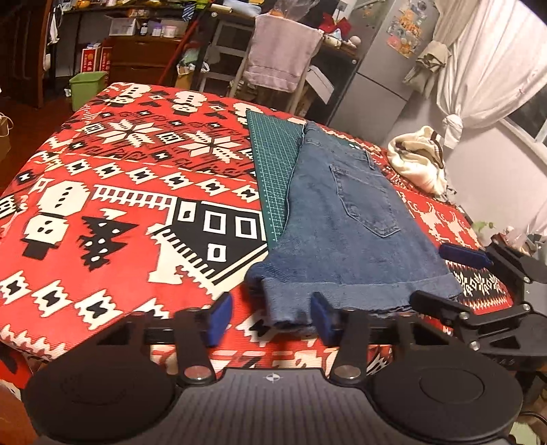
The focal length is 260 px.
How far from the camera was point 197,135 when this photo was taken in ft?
1.174

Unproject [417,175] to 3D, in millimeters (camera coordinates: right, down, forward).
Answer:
(349, -153, 536)

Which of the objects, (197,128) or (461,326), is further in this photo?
(197,128)

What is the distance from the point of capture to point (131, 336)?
0.243 ft

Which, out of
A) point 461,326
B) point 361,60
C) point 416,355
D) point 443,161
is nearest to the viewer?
point 416,355

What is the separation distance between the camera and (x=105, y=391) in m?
0.044

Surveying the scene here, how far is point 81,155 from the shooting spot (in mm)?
244

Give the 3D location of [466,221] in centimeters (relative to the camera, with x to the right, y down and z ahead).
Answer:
(55.2, -4.8, 57.6)

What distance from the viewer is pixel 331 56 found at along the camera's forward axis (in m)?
1.356

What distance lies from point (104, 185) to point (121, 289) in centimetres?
13.2

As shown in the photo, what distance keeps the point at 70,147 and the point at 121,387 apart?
1.140ft

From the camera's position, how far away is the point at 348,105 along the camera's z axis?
1.515m

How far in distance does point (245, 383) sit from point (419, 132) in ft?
2.364

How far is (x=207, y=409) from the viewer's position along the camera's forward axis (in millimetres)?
46

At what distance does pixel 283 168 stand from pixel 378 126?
1667mm

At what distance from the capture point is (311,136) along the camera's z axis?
0.399 meters

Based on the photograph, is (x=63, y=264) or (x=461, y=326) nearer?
(x=461, y=326)
